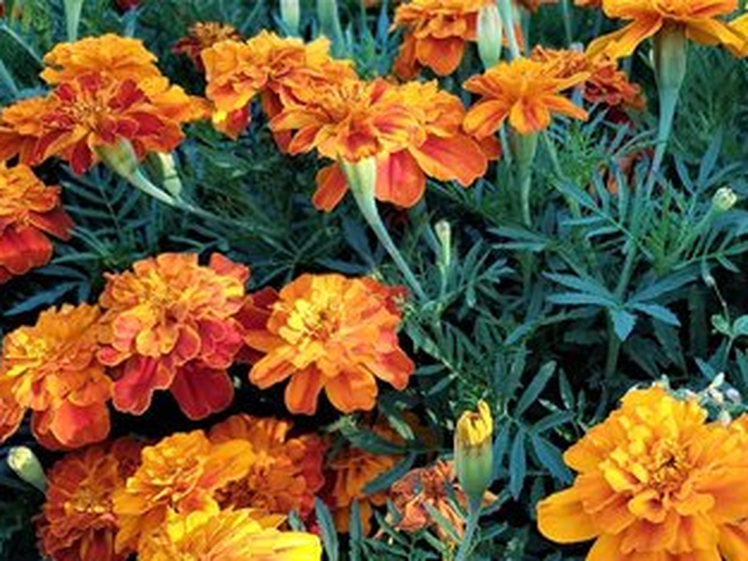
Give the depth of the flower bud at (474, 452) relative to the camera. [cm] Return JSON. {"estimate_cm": 42.7}
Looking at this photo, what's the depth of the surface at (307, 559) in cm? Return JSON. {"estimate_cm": 44.1}
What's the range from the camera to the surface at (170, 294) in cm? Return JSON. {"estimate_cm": 49.2}
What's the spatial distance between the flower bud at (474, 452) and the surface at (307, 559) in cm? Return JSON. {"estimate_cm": 5.0}
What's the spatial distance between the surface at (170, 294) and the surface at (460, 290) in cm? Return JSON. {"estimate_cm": 8.0}
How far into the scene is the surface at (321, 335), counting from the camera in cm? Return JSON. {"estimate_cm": 47.8}
